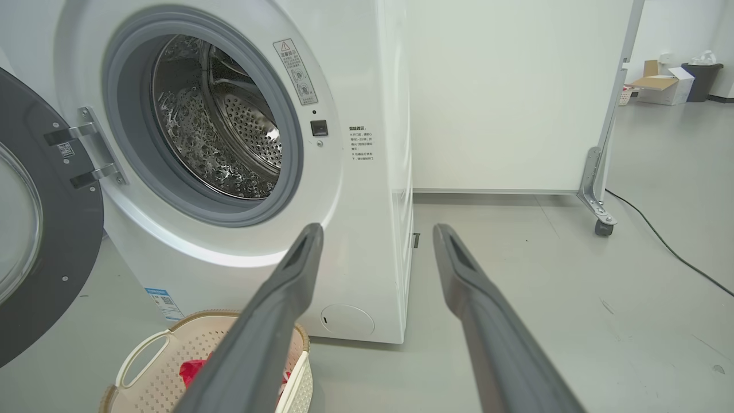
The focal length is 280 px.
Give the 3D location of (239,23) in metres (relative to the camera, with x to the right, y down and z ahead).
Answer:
(-0.141, -0.204, 0.312)

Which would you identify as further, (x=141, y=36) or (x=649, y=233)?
(x=649, y=233)

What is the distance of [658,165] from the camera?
114.9 centimetres

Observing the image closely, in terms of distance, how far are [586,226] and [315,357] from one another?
87.0cm

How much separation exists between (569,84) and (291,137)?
30.97 inches

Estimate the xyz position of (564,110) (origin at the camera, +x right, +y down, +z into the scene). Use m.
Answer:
(0.564, -0.267, 0.782)

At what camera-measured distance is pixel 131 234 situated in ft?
1.678

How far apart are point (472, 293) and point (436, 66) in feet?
2.753

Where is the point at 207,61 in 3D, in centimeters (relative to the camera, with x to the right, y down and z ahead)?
(-36.6, -33.4, 64.7)

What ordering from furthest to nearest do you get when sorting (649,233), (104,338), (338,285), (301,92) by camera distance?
(649,233) → (104,338) → (338,285) → (301,92)

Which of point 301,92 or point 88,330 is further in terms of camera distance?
point 88,330

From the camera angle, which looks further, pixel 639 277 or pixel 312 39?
pixel 639 277

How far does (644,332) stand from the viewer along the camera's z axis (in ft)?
1.749

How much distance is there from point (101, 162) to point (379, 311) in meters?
0.514

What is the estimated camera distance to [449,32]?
734 mm

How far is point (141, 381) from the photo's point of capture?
42.2 centimetres

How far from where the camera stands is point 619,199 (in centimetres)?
96.3

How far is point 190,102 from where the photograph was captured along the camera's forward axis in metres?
0.621

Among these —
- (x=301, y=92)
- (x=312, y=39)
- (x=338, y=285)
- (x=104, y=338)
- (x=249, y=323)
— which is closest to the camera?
(x=249, y=323)

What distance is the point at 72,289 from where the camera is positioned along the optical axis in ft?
1.318

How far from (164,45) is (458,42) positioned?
670 mm

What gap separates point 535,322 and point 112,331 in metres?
0.971

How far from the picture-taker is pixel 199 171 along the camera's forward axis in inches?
21.94
